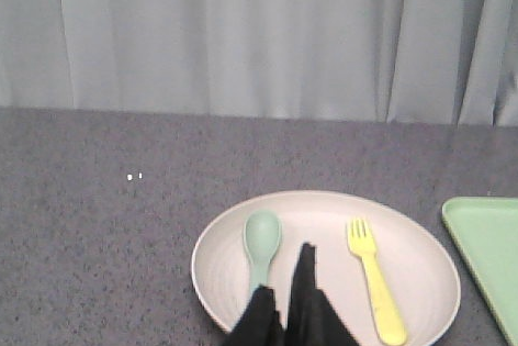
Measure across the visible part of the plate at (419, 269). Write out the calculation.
Actual size ≈ 22.3 cm
Edge pixels: (197, 242), (459, 301)
Size in pixels = √((459 - 197)² + (301 - 242)²) = 269 px
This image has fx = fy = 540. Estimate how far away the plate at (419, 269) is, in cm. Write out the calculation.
Depth = focal length · actual size / size in pixels = 540 · 22.3 / 269 = 44.8 cm
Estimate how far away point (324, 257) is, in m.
0.505
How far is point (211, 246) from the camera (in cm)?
47.6
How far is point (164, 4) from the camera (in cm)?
67.6
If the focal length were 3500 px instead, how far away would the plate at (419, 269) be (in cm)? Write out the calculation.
Depth = focal length · actual size / size in pixels = 3500 · 22.3 / 269 = 290.1 cm
